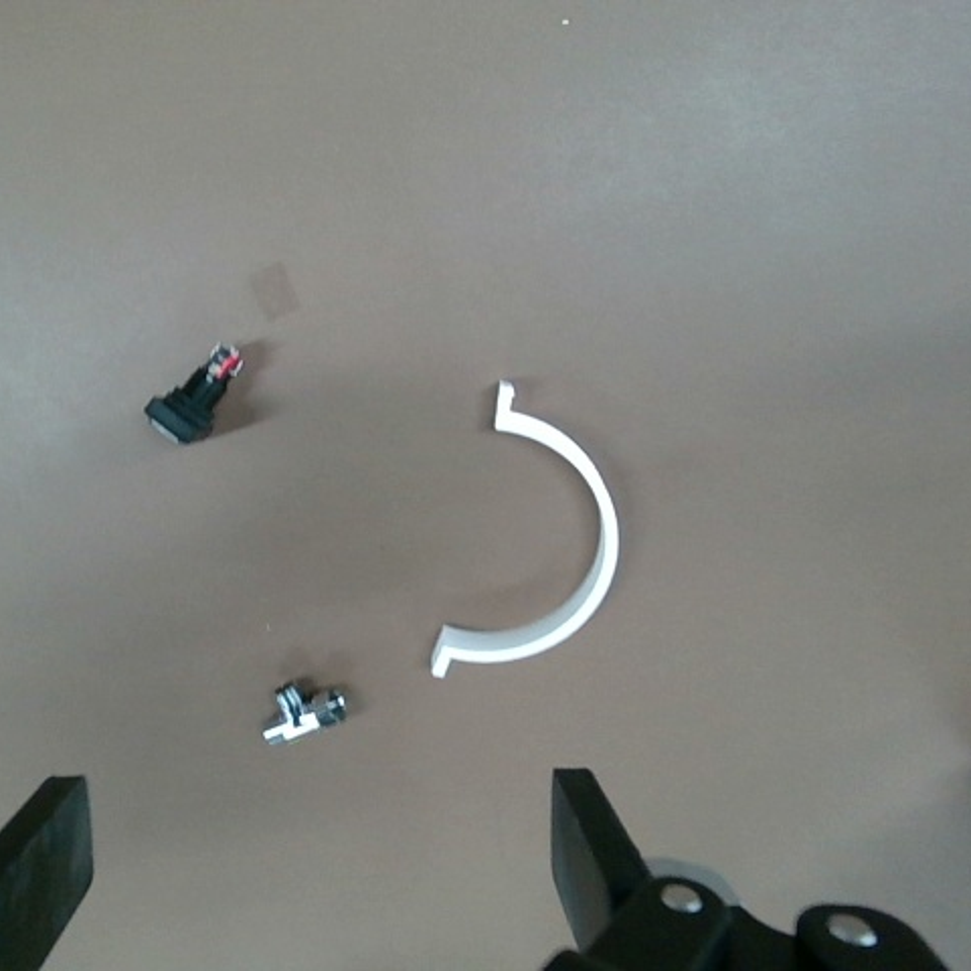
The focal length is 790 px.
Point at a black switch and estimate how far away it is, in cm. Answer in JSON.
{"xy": [199, 401], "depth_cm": 46.5}
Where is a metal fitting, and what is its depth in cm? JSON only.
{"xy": [302, 713], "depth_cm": 53.6}
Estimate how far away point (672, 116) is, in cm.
41.7
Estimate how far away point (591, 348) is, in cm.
45.7
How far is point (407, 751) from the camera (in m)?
0.550
